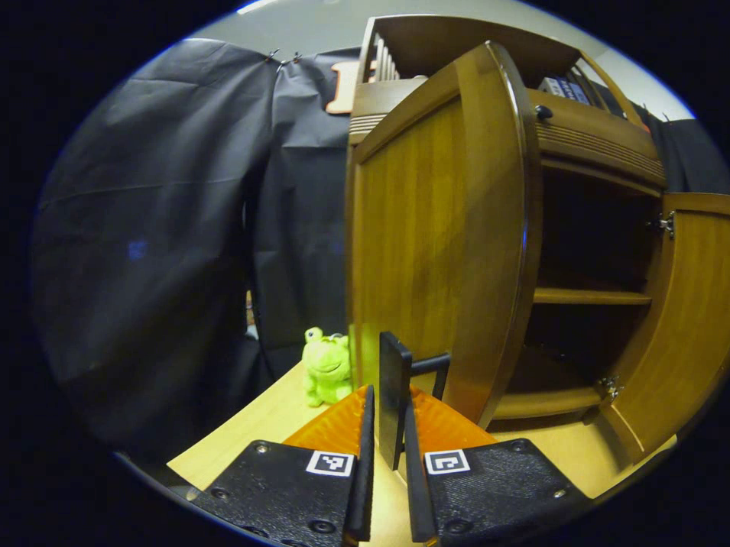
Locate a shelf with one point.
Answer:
(591, 297)

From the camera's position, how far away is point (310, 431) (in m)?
0.08

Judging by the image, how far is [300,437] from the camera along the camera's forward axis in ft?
0.23

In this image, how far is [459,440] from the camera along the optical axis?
0.218 feet

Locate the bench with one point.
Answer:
(258, 426)

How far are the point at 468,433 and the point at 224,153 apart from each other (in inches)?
28.71

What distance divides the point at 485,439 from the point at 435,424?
0.02 metres

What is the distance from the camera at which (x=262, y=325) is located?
0.64 m

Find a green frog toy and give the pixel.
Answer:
(328, 364)

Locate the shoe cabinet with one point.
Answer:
(587, 152)

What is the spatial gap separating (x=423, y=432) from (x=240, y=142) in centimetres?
74.1

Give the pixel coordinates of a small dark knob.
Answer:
(543, 113)

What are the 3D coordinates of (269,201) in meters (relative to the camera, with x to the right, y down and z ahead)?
(-0.260, -0.219, 0.599)

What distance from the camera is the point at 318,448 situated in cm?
6.5

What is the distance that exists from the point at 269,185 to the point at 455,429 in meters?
0.69

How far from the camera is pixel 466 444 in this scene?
6.3 centimetres

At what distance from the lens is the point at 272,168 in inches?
22.87

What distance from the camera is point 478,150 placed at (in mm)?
81

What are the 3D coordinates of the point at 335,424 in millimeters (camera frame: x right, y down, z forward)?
(-14, 72, 84)
